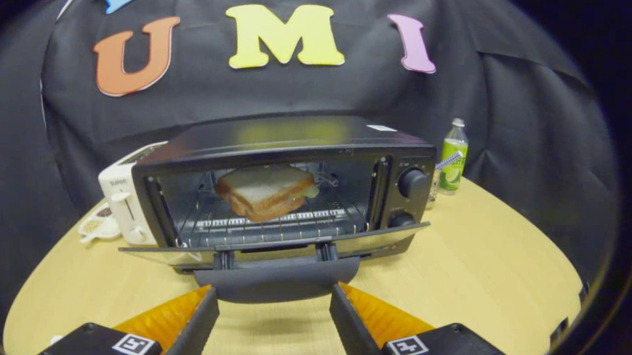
Does the dark curved door handle near 278,281 or pixel 400,217 sit farther from the camera? pixel 400,217
How far from the camera would you say pixel 431,206 is? Report lengths in inches. 18 inches
Is it the case that pixel 95,185 is closer to the camera than pixel 396,46? Reply YES or NO. YES
how about pixel 208,63, is it farther than 9.3 inches from the camera
Reply YES or NO. YES
